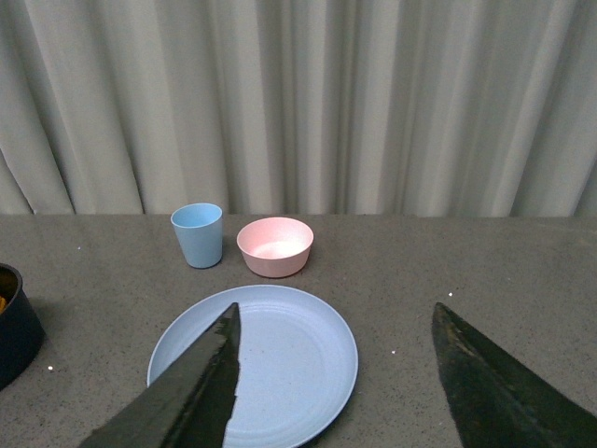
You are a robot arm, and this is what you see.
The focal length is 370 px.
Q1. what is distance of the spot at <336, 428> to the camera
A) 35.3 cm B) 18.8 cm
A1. A) 35.3 cm

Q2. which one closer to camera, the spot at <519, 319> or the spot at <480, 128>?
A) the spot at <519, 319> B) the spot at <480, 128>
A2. A) the spot at <519, 319>

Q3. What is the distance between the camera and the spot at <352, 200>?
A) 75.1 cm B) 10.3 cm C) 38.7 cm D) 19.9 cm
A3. A) 75.1 cm

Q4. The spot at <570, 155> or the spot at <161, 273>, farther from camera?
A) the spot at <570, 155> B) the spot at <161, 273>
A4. A) the spot at <570, 155>

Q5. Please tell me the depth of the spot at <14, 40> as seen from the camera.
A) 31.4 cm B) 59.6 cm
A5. B) 59.6 cm

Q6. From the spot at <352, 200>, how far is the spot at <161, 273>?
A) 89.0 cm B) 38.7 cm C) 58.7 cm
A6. B) 38.7 cm

